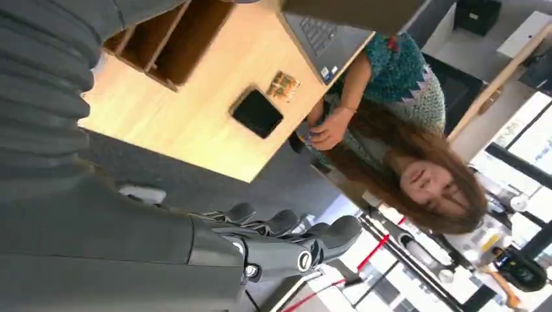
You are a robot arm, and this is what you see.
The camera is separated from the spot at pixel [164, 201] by one hundred eighty-three centimetres.
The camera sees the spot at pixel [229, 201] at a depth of two hundred forty-one centimetres.
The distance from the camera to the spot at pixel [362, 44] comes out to seventy-one centimetres.
